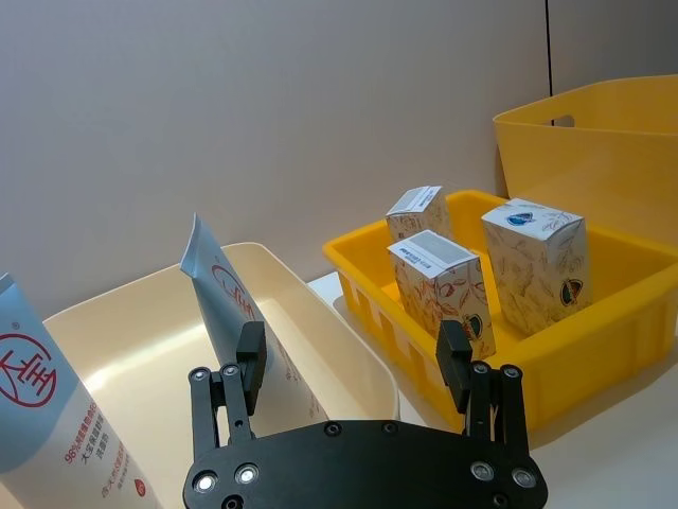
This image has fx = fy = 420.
<question>Please report the distance between the lens and the point at (288, 82). Measure in millimeters. Reply in plain English.</question>
<answer>Depth: 436 mm.</answer>
<question>What's the depth to the point at (655, 332) in millimeters? Reply in plain English.</question>
<answer>Estimated at 260 mm.</answer>
<question>Camera-wise, the point at (93, 468) or the point at (216, 158), which is closer? Reply in plain English.</question>
<answer>I'd say the point at (93, 468).</answer>
<question>Is the point at (532, 225) or is the point at (52, 194) the farther one from the camera? Reply in plain English.</question>
<answer>The point at (52, 194) is further.</answer>
